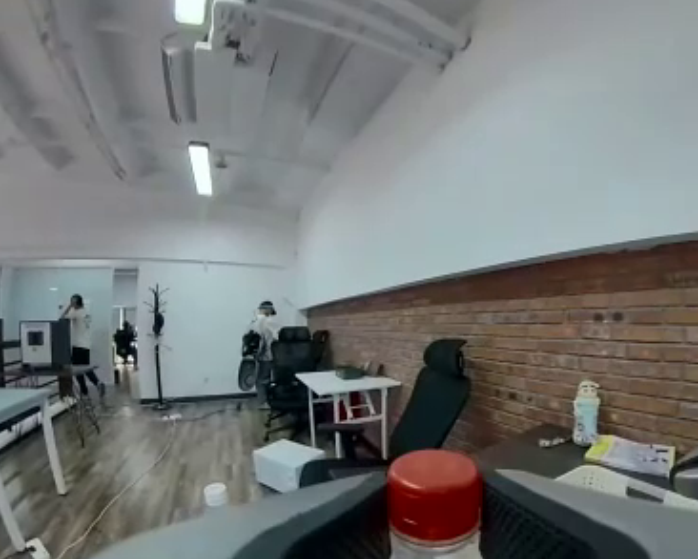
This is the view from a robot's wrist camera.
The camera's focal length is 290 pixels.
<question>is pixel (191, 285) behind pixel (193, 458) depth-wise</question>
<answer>yep</answer>
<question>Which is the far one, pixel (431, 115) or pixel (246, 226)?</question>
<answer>Checking pixel (431, 115) against pixel (246, 226), the farther from the camera turns out to be pixel (246, 226).</answer>
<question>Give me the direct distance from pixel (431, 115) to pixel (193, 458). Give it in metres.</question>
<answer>From pixel (431, 115) to pixel (193, 458) it is 3.31 metres.</answer>
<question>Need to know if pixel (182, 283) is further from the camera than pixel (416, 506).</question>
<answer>yep</answer>
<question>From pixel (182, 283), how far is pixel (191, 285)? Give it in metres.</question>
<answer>As the crow flies, pixel (182, 283) to pixel (191, 285) is 0.15 metres.</answer>
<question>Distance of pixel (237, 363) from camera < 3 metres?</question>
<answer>nope</answer>
